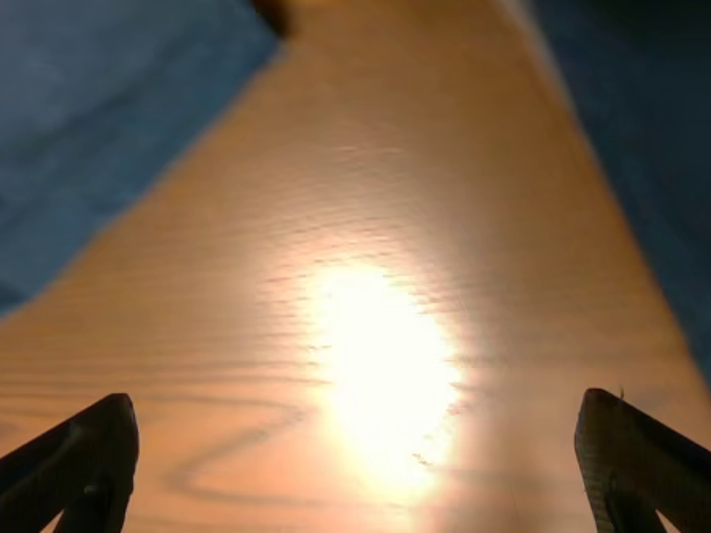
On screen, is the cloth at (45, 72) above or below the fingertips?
above

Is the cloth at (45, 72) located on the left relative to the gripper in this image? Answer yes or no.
yes

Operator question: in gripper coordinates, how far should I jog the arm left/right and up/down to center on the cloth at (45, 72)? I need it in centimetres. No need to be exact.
13 left; 5 up

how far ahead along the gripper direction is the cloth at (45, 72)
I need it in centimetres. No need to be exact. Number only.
16

